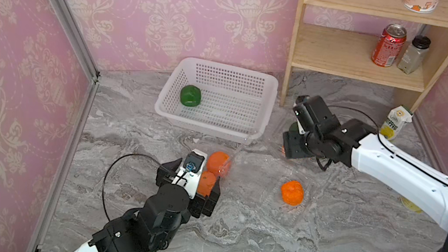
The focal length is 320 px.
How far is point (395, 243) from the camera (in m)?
0.84
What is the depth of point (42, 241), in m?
0.87
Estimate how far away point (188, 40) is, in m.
1.15
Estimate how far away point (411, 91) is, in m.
0.90
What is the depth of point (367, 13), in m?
0.78
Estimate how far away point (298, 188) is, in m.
0.89
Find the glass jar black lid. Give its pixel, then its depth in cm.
(411, 63), 89.8 cm
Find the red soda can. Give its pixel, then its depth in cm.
(387, 48), 88.5 cm
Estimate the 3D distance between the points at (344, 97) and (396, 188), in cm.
66.7
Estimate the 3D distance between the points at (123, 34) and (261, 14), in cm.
48.1
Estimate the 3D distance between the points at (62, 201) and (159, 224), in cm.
52.4
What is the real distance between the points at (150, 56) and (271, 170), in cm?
61.0
